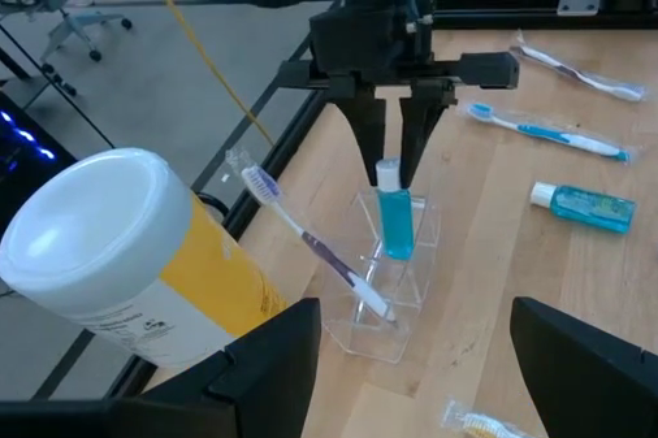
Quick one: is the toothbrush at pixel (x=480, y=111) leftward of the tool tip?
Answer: No
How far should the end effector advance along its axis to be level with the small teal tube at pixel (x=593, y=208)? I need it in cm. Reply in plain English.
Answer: The small teal tube at pixel (x=593, y=208) lies ahead of the gripper tips, along the gripper axis, by 27.9 cm.
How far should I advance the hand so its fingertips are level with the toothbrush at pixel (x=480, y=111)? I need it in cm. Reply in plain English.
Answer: Measured along the approach axis, the fingertips are short of the toothbrush at pixel (x=480, y=111) by 42.8 cm.
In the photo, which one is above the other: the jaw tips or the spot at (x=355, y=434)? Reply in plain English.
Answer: In the photo, the jaw tips are above the spot at (x=355, y=434).
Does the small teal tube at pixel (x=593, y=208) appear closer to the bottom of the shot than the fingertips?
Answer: No.
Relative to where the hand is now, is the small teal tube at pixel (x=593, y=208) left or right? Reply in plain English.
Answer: Relative to my fingers, the small teal tube at pixel (x=593, y=208) is on my right.
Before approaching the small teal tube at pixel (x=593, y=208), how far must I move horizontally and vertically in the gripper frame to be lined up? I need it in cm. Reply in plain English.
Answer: The in-plane displacement from the gripper axis to the small teal tube at pixel (x=593, y=208) amounts to 19.1 cm right and 5.1 cm down.
